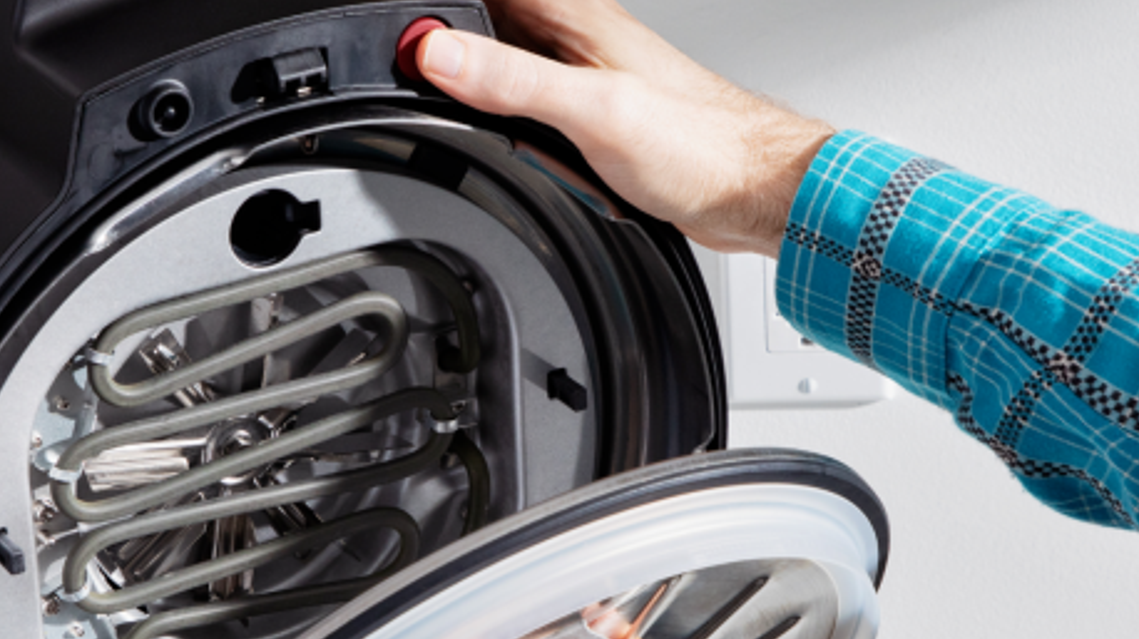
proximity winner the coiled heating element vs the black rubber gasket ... black rubber gasket
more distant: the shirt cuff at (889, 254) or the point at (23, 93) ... shirt cuff at (889, 254)
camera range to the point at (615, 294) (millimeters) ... 666
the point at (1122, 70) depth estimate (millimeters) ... 859
